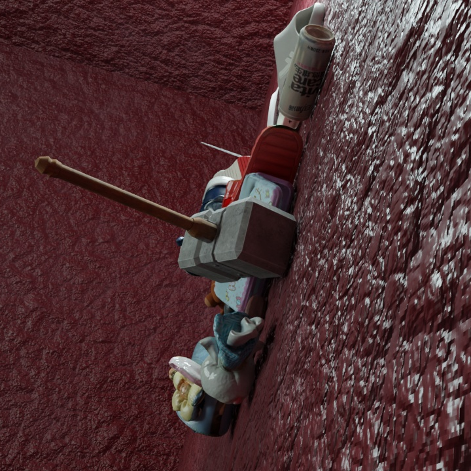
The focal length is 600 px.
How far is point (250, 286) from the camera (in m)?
0.89
